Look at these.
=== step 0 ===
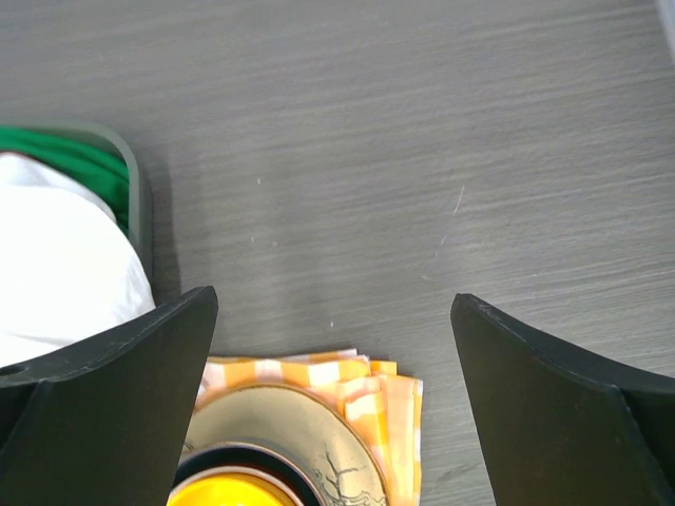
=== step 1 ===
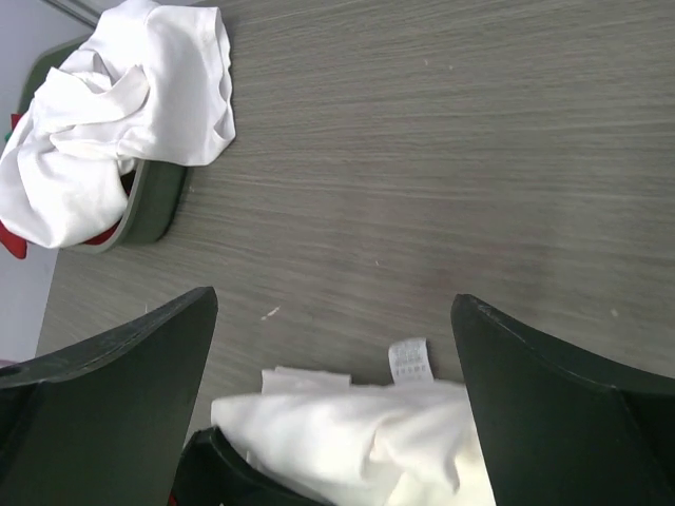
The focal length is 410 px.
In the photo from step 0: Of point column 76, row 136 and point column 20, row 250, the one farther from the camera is point column 76, row 136.
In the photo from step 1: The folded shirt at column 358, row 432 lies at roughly 25 cm from the camera.
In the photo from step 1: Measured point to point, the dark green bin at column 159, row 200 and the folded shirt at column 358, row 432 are 31 cm apart.
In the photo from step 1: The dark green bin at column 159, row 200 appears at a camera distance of 43 cm.
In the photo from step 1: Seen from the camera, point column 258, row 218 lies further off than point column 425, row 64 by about 7 cm.
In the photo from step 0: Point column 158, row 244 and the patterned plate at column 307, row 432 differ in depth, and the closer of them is the patterned plate at column 307, row 432.
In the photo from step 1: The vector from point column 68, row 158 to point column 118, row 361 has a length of 41 cm.
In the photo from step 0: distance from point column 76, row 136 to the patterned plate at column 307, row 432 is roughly 32 cm
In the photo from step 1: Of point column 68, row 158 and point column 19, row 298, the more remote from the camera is point column 19, row 298.
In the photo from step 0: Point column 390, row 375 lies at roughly 35 cm from the camera.
